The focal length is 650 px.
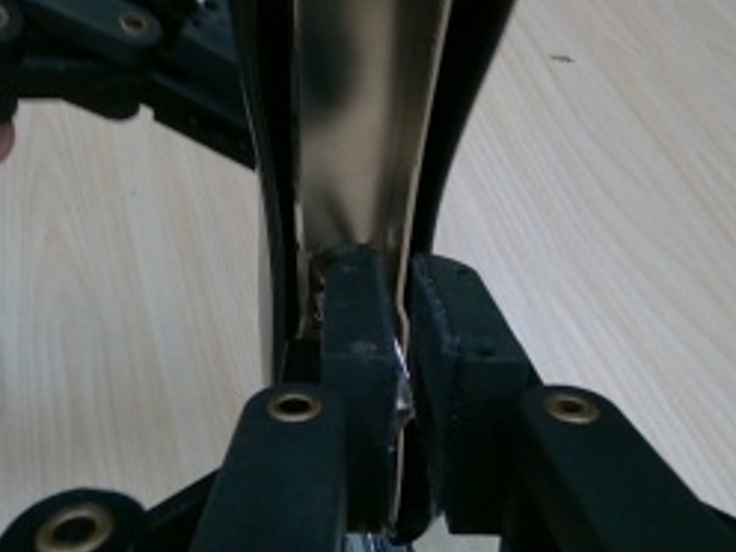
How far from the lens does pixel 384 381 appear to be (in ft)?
0.251

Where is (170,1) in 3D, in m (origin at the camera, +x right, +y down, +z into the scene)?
(-0.037, -0.052, 0.119)

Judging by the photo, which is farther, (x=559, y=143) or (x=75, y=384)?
(x=559, y=143)

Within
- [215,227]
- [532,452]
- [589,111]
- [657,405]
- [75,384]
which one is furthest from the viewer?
[589,111]

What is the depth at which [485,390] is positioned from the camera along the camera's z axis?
0.252ft

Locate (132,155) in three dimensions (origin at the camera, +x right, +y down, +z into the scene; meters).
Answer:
(-0.124, -0.063, 0.332)

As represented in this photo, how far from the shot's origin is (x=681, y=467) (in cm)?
28.1

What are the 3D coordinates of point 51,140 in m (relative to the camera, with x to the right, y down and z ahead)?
(-0.168, -0.072, 0.332)

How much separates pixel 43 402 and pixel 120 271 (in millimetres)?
68

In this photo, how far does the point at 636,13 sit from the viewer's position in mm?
429

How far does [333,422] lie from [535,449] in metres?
0.021

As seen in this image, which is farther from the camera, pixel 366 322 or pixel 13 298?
pixel 13 298

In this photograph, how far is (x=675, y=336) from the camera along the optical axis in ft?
1.023

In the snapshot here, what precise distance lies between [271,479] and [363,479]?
2.1 centimetres

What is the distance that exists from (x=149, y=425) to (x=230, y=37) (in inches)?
7.70

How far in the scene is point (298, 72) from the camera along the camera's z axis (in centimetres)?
7.7

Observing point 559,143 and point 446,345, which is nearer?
point 446,345

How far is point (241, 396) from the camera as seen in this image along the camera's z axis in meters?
0.276

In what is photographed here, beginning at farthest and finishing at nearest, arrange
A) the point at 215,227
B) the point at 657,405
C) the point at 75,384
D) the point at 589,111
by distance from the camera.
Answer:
1. the point at 589,111
2. the point at 215,227
3. the point at 657,405
4. the point at 75,384

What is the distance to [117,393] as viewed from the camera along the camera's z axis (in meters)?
0.271

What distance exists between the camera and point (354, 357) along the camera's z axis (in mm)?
76

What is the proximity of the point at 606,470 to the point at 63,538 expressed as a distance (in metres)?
0.051

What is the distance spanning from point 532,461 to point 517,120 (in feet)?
1.081
